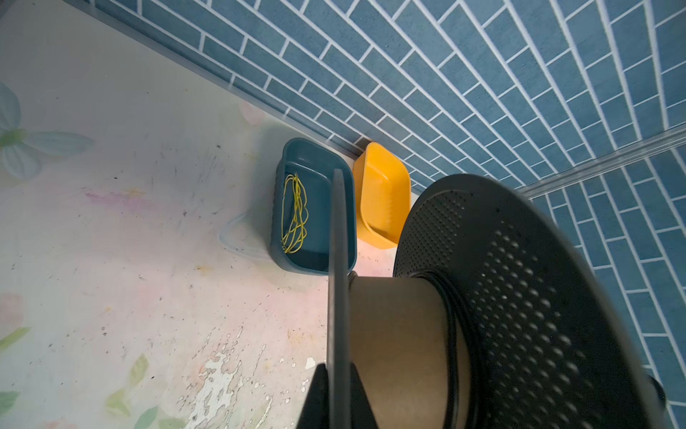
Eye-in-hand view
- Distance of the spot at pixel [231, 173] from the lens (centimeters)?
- 43.1 cm.
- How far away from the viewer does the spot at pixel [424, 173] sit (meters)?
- 0.753 m.
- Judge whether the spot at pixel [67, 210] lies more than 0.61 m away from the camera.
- No.
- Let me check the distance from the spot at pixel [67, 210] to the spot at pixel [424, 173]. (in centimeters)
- 77.9 cm.
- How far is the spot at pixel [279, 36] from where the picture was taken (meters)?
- 0.425 m.
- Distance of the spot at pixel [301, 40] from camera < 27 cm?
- No.
